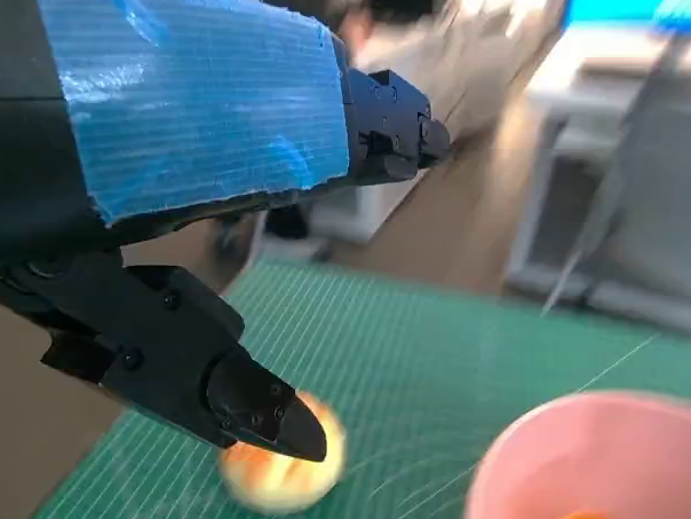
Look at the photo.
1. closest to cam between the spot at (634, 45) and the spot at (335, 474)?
The spot at (335, 474)
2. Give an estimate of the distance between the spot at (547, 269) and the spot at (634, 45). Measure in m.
0.59 m
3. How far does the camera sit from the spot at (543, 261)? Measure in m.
1.29 m
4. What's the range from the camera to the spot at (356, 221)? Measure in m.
1.73 m
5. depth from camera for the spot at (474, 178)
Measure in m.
2.08 m
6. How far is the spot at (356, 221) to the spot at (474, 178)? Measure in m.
0.70 m
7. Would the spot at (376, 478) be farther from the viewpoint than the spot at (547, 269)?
No
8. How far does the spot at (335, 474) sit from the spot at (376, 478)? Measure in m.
0.04 m
